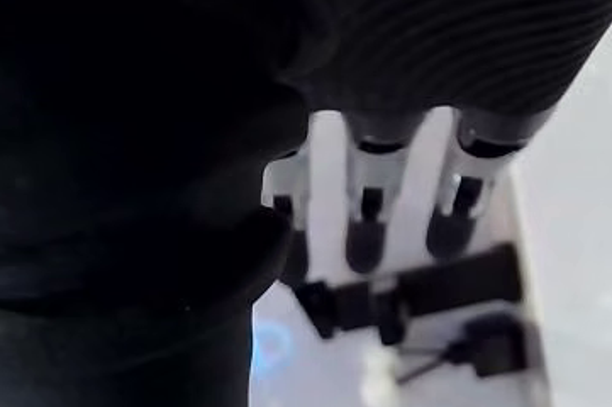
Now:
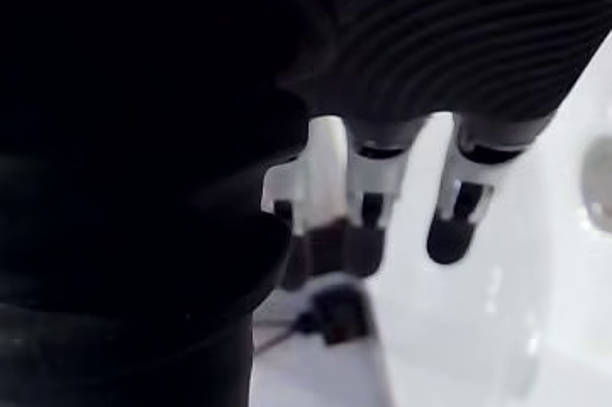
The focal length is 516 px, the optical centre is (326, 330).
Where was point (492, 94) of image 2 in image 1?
on the gripper
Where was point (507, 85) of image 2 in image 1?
on the gripper
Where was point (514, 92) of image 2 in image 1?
on the gripper
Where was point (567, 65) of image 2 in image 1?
on the gripper
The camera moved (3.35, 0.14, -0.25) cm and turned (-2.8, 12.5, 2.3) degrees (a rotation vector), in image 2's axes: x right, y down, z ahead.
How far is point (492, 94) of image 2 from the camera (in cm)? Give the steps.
In image 1: it moves with the camera, so can't triangulate
Depth ≈ 9.4 cm
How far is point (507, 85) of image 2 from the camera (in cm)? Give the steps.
In image 1: it moves with the camera, so can't triangulate
Depth ≈ 9.2 cm
